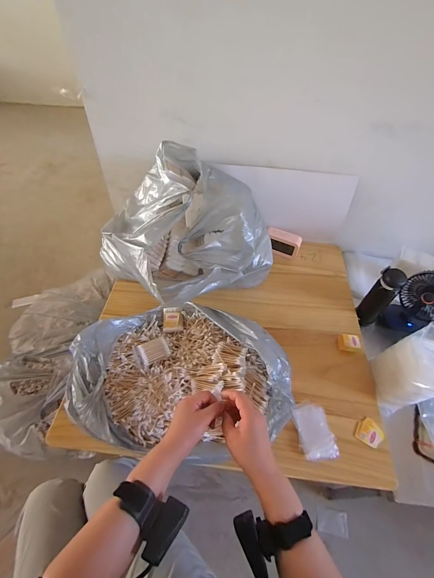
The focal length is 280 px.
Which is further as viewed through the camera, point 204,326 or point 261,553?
point 204,326

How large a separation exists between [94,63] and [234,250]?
0.616 metres

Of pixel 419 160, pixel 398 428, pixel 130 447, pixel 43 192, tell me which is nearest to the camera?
pixel 130 447

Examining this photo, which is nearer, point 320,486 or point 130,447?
point 130,447

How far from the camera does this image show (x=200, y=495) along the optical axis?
1.003 metres

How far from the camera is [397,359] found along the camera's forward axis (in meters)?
0.651

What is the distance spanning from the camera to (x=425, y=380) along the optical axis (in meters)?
0.579

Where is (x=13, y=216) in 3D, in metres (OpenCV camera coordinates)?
(-1.303, -0.466, 1.785)

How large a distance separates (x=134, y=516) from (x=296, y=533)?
0.216 m

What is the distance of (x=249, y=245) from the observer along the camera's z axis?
0.778m

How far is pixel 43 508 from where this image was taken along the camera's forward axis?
1.853 ft

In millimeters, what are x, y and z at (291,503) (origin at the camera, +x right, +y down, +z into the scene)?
(105, 305, 396)

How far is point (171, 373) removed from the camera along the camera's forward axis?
0.686 metres

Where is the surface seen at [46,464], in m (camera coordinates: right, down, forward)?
(-0.626, 0.648, 1.027)

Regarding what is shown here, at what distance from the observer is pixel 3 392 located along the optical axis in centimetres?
93.1

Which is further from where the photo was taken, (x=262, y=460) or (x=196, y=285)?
(x=196, y=285)

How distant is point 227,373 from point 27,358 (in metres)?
0.829

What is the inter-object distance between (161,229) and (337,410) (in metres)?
0.627

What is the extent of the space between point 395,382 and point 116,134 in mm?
1033

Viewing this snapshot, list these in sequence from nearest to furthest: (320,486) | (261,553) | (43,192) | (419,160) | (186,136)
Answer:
(261,553) < (186,136) < (320,486) < (419,160) < (43,192)

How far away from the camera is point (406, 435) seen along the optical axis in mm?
709

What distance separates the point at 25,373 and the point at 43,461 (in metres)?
0.339

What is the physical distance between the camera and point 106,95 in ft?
2.607
